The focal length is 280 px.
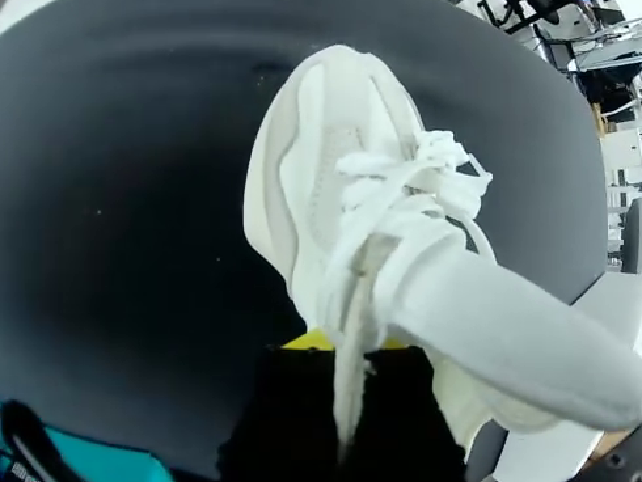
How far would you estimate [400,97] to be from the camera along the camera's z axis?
4.85 inches

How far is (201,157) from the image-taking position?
0.147m

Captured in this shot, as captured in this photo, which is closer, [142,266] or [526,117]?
[142,266]

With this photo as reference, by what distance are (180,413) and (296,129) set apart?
7.84 inches

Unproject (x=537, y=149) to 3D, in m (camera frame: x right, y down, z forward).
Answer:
(0.258, -0.106, 0.241)

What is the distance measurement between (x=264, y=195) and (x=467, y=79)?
223mm

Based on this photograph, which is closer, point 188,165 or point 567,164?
point 188,165

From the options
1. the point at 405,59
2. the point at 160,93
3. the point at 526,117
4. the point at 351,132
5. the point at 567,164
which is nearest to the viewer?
the point at 351,132

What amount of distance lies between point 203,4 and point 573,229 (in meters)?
0.509

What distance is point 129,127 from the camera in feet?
0.433

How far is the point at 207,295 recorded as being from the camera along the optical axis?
0.502ft

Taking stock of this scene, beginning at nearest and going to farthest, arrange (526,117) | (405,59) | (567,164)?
(405,59)
(526,117)
(567,164)

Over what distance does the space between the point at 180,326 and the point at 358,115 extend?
15.5 cm

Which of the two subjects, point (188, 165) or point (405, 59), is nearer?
point (188, 165)

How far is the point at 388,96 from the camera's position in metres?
0.121

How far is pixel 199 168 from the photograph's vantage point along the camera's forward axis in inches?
5.81

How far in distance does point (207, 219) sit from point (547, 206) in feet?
1.155

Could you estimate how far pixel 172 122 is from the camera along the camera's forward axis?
14.0 cm

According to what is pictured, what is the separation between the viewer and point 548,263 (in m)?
0.254

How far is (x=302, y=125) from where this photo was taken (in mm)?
120

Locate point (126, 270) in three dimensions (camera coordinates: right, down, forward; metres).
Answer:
(-0.119, 0.020, 0.138)

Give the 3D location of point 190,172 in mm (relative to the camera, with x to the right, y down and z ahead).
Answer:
(-77, -39, 146)

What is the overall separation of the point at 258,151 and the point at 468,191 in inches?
4.06
